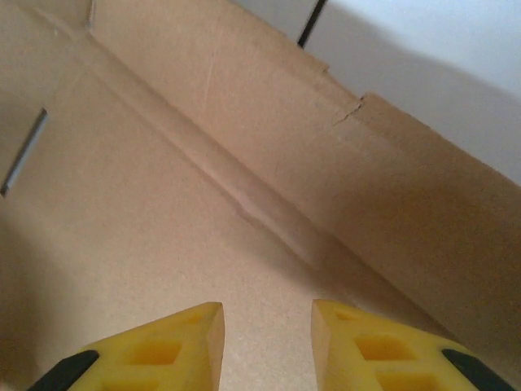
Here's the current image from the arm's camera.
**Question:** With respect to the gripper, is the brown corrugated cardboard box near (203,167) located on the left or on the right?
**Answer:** I'd say left.

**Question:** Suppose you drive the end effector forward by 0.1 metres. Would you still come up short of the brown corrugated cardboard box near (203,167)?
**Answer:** no

